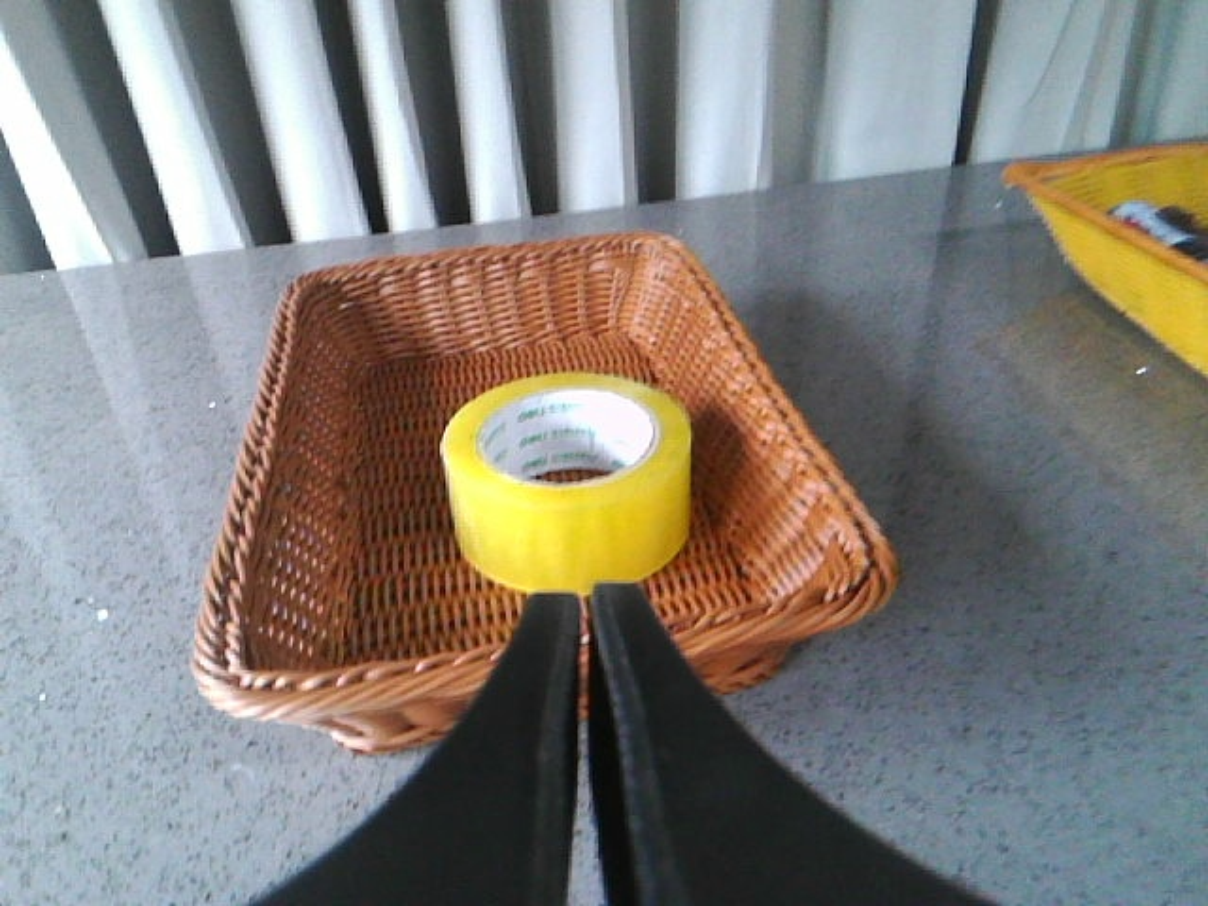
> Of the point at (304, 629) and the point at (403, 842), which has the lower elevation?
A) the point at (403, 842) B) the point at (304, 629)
B)
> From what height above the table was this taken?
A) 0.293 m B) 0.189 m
A)
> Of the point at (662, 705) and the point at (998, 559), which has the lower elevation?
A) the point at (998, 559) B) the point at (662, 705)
A)
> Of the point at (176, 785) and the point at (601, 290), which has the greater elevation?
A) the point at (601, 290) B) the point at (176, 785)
A)
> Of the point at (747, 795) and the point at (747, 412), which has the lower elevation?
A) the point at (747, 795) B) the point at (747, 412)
B)
